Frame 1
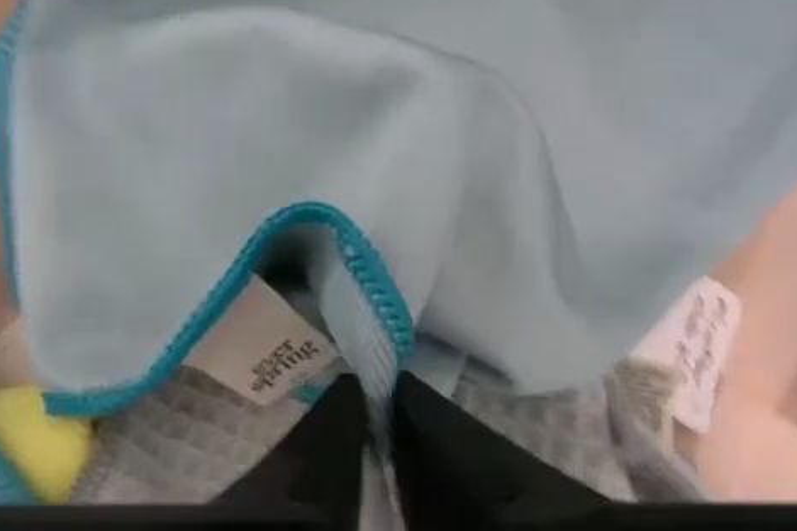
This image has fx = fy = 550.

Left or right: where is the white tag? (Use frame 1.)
Left
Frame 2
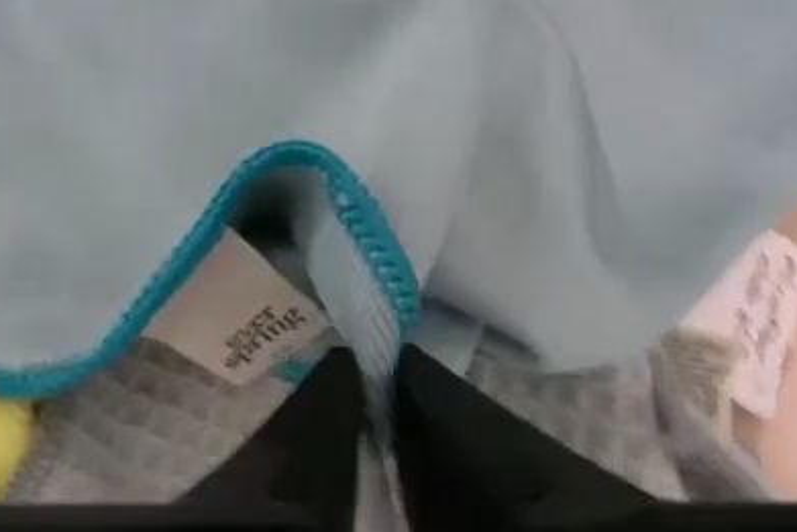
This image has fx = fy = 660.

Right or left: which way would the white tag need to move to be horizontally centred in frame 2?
Right
